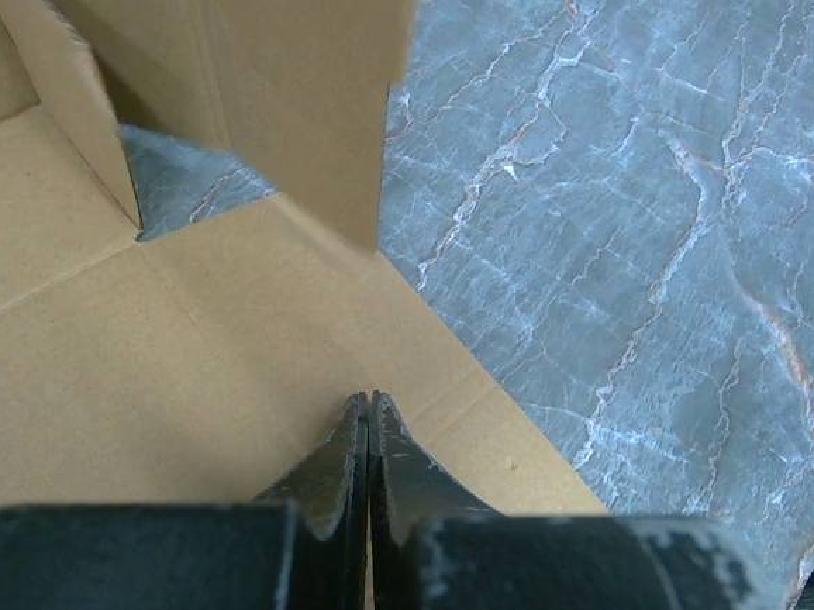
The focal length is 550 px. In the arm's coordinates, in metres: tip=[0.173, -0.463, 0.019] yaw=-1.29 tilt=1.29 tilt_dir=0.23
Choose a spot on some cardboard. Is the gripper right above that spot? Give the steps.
Cardboard: at (97, 365)
Going straight down, the gripper lands at: (366, 417)
Offset right in the picture ≈ -0.074 m
Offset up in the picture ≈ 0.012 m
Picture right, in the arm's axes = (cos(yaw), sin(yaw)) = (cos(-1.29), sin(-1.29)) = (0.277, -0.961)
Picture up, in the arm's axes = (-sin(yaw), cos(yaw)) = (0.961, 0.277)
Move = offset right × picture right + offset up × picture up = -0.074 × (0.277, -0.961) + 0.012 × (0.961, 0.277) = (-0.009, 0.074) m
New position = tip + move = (0.173, -0.463) + (-0.009, 0.074) = (0.164, -0.389) m
Distance to move = √((-0.009)² + 0.074²) = 0.075 m
Lined up (within 0.02 m)? 0.075 ≥ 0.02, so no
